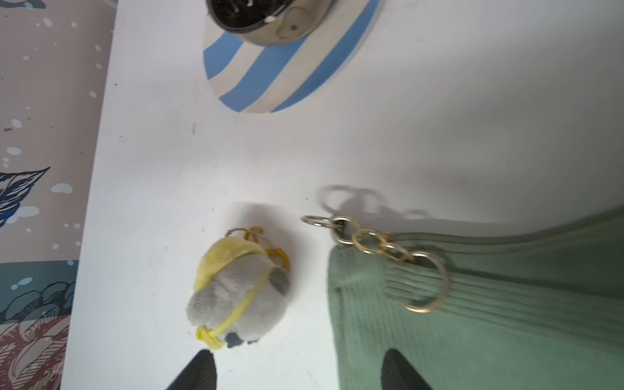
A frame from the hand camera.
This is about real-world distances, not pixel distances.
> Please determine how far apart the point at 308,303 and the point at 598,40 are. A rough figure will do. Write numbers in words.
twenty-three centimetres
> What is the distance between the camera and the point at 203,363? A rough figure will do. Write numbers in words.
eight centimetres
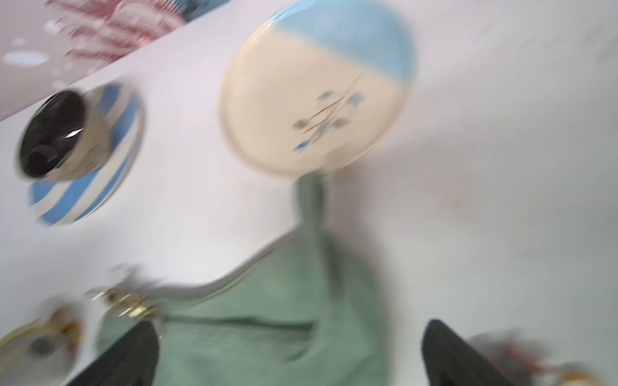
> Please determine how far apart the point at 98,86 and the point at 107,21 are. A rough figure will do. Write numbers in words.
ten centimetres
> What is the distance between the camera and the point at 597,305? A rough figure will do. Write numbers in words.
nineteen centimetres
